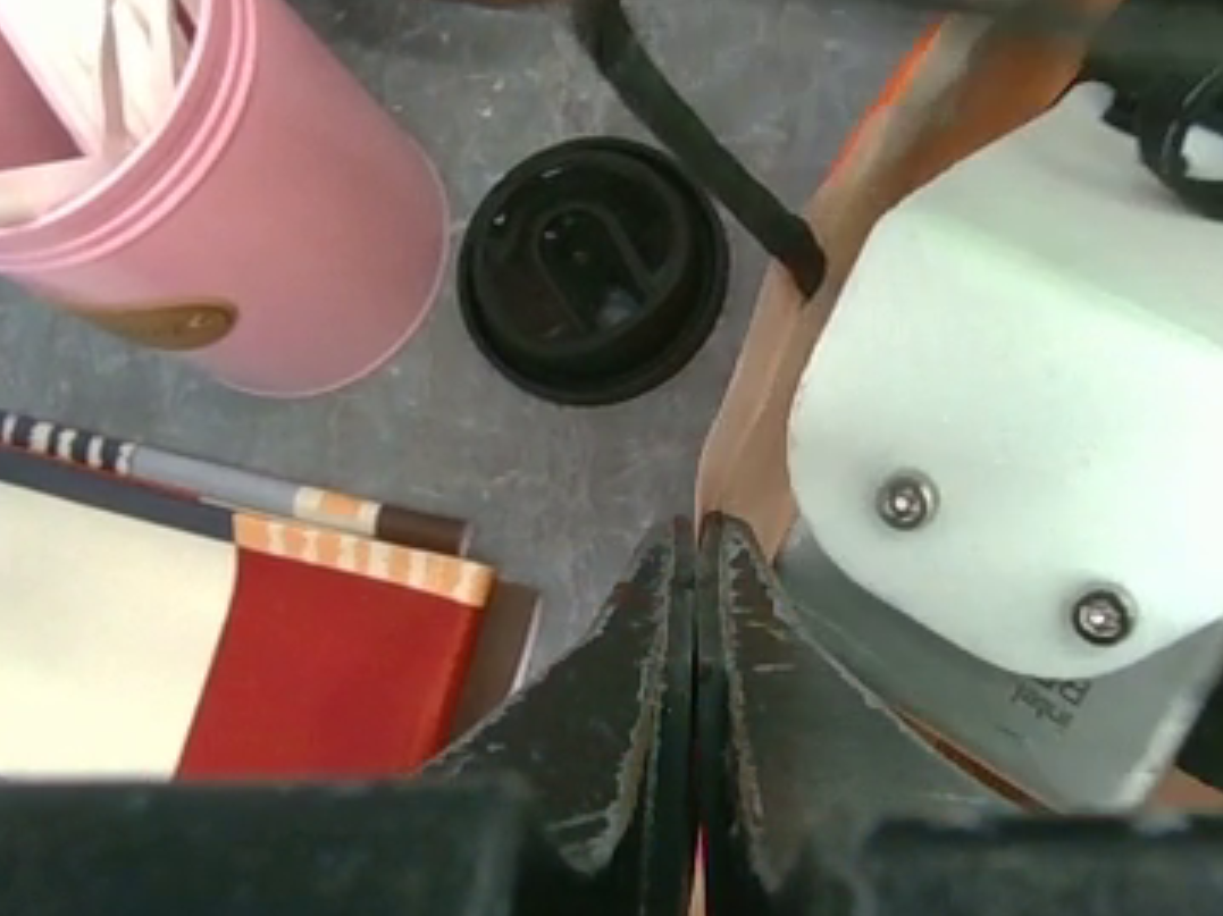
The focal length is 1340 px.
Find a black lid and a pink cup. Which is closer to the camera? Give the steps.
Black lid: pixel (594, 257), depth ≈ 42.0 cm
Pink cup: pixel (267, 240), depth ≈ 35.4 cm
Compare the depths: 35.4 < 42.0
Closer to the camera: pink cup
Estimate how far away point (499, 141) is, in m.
0.457
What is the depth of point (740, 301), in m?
0.428
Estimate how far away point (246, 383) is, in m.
0.432
